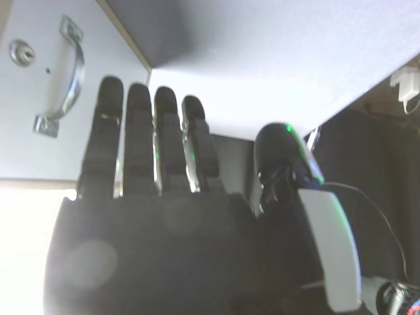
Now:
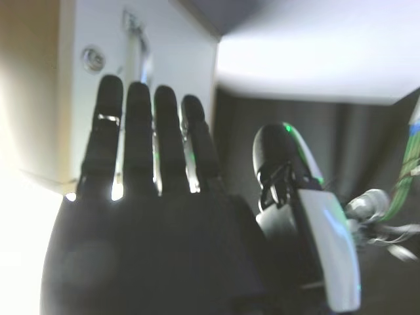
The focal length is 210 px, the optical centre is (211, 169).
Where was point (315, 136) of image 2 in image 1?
[230, 169]
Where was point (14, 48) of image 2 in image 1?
out of view
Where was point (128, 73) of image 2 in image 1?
[58, 77]
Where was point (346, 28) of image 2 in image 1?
[255, 82]
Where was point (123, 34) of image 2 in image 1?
[59, 38]
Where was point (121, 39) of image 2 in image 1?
[55, 42]
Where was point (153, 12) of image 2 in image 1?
[93, 28]
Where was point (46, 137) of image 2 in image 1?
out of view
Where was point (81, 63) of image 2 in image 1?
[6, 52]
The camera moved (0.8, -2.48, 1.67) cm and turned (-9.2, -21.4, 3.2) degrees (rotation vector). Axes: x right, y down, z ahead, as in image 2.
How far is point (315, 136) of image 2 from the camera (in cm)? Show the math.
In image 1: (230, 169)
Lens distortion: small
With the camera's turn undone = (230, 169) rotated by (9.2, 21.4, -3.2) degrees = (316, 129)
Disparity in y = 129 - 136 = -7 px, too small to triangulate
Depth: about 74.8 cm
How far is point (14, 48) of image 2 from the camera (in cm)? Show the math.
In image 1: out of view, so can't triangulate
Depth: about 19.9 cm
